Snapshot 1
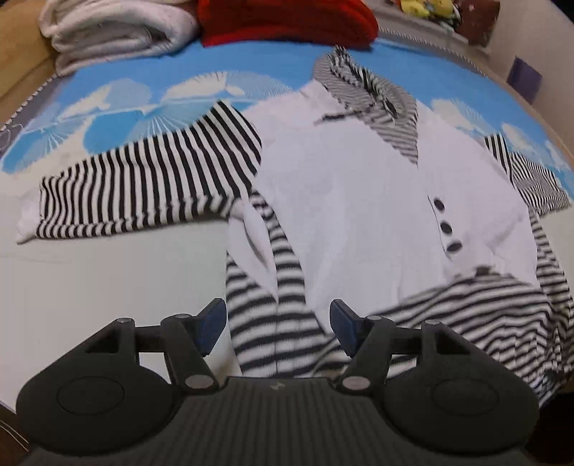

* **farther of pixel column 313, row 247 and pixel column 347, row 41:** pixel column 347, row 41
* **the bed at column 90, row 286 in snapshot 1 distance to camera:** 0.246 m
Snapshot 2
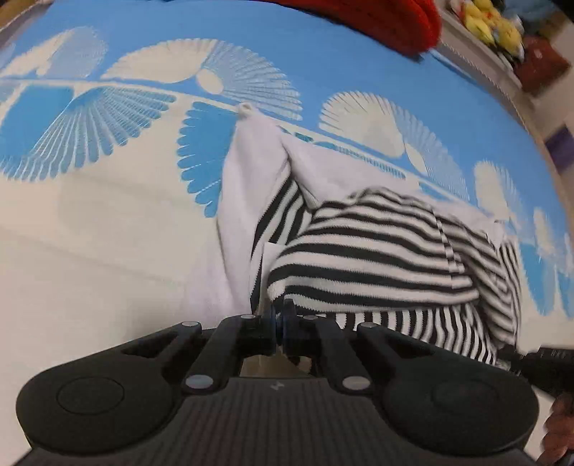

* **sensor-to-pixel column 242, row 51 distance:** 0.318 m
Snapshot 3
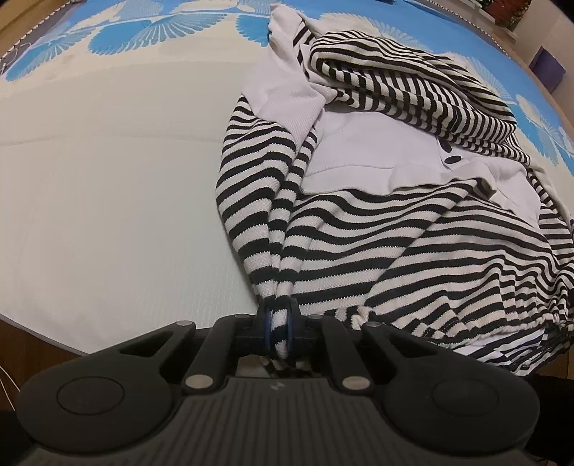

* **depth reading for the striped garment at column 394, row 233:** 0.185 m
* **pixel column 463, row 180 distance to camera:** 0.204 m
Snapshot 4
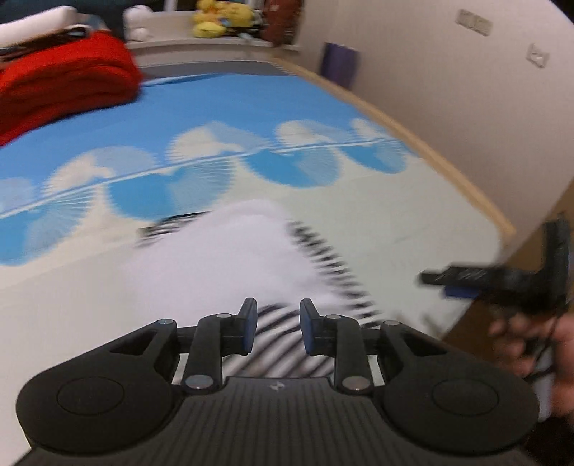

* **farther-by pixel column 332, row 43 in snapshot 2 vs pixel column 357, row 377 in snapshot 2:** 0.340 m
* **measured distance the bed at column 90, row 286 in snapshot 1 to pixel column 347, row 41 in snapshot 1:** 0.925 m
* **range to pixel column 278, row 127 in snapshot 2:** 0.279 m
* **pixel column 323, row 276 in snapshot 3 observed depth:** 0.170 m
